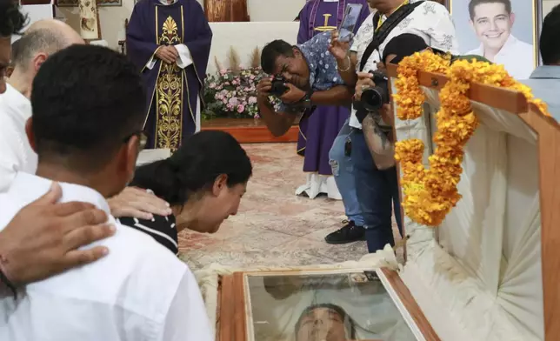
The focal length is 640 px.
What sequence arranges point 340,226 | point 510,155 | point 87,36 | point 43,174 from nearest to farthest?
point 43,174
point 510,155
point 340,226
point 87,36

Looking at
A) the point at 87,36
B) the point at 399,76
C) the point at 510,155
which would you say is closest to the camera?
the point at 510,155

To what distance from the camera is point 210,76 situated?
7.59 meters

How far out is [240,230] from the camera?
4.20m

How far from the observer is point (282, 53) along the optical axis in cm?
300

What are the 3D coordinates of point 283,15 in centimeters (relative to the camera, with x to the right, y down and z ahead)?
(4, -217, 894)

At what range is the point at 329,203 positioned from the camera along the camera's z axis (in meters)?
4.92

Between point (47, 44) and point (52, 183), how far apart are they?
154cm

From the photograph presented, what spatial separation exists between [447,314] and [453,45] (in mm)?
1152

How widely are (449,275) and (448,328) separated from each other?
0.73 feet

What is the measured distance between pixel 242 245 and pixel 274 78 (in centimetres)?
127

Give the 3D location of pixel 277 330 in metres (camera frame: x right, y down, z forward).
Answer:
(-0.01, 0.47, 1.87)

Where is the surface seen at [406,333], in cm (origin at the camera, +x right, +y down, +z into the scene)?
(35, 45, 178)

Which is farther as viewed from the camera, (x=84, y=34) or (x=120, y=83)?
(x=84, y=34)

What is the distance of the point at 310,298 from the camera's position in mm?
2076

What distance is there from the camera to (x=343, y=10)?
4.75 metres

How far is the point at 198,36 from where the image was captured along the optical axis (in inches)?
199

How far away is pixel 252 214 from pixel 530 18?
7.67 ft

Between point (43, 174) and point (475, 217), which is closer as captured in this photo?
point (43, 174)

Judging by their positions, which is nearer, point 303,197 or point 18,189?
point 18,189

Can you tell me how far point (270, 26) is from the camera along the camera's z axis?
25.4 feet

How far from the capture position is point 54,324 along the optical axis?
3.03 ft

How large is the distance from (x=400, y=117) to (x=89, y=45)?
1.14 meters
